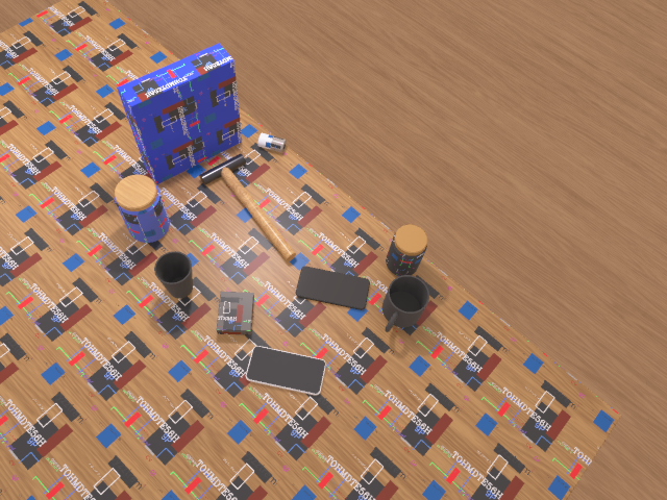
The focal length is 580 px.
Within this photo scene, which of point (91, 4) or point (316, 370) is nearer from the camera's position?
point (316, 370)

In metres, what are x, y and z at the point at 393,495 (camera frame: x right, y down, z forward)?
(0.110, 0.449, 1.065)

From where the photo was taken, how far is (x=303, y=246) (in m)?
1.292

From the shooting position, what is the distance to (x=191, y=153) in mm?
1327

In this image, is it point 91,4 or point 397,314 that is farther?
point 91,4

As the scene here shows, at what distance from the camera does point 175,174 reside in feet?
4.429

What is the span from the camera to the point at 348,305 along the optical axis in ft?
4.019

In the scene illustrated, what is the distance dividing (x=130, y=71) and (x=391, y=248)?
2.726 feet

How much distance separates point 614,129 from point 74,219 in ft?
7.030

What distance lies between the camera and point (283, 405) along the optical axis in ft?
3.694

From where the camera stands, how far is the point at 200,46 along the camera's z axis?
2.486 meters

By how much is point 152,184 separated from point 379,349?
1.865ft

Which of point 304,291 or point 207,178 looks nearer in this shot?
point 304,291

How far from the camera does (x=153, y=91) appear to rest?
3.701 feet

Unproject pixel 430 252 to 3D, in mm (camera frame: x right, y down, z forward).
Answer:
(351, 9, 2100)

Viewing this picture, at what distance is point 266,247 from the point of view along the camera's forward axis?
1.284 meters

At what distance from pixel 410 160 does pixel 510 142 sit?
435 millimetres
